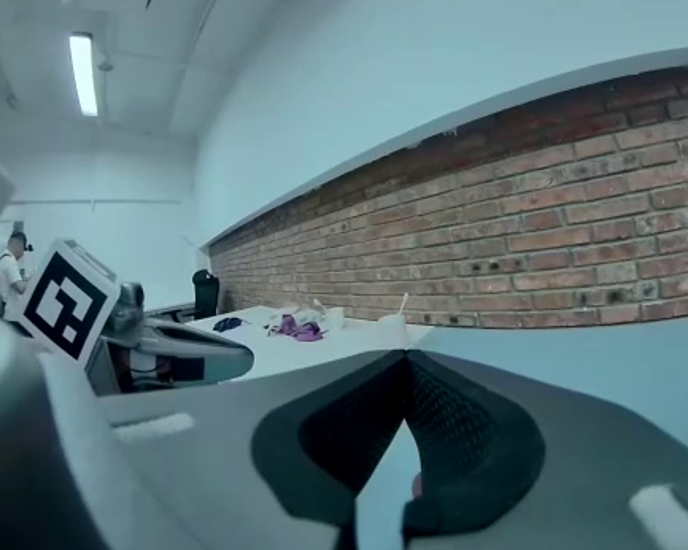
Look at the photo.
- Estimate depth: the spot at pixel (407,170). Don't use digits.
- seven hundred eighty-three millimetres
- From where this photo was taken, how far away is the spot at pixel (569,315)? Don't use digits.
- four hundred seventy-one millimetres
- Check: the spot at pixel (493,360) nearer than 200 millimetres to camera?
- no
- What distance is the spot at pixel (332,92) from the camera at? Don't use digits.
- eight hundred thirty-five millimetres
